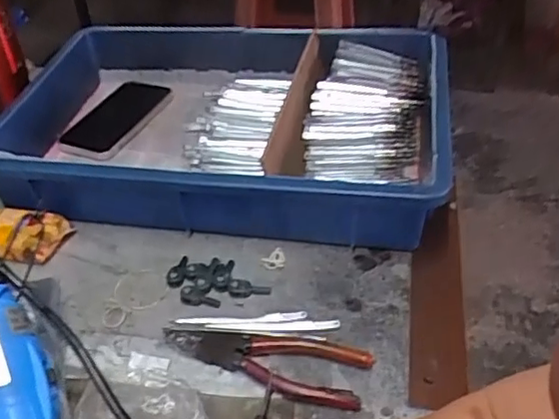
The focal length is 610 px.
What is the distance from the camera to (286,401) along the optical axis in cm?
41.9

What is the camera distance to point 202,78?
0.714 m

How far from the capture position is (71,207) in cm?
55.3

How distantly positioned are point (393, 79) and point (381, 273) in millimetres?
210

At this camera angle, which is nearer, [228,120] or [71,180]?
[71,180]

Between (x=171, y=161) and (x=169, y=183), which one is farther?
(x=171, y=161)

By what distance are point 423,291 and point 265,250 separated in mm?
135

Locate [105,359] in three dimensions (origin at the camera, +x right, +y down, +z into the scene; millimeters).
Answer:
(-132, 114, 450)

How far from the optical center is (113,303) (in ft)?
1.603

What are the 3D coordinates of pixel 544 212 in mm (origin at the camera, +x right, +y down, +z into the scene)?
(552, 8, 1354)

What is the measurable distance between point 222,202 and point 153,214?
0.073 meters

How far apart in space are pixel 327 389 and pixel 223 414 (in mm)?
73

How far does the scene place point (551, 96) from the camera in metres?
1.528

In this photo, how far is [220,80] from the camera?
0.706 m

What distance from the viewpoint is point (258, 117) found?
62.5 centimetres

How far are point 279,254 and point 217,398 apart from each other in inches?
5.62

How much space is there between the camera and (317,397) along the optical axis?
41.6 centimetres

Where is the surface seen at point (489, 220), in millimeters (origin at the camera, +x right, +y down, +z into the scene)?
(440, 25, 1348)

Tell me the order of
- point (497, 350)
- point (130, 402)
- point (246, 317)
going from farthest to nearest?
point (497, 350) > point (246, 317) > point (130, 402)

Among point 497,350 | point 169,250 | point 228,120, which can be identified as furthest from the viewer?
point 497,350

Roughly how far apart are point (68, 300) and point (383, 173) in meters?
0.305

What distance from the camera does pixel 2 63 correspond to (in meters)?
0.653

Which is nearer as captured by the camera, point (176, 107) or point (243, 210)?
point (243, 210)
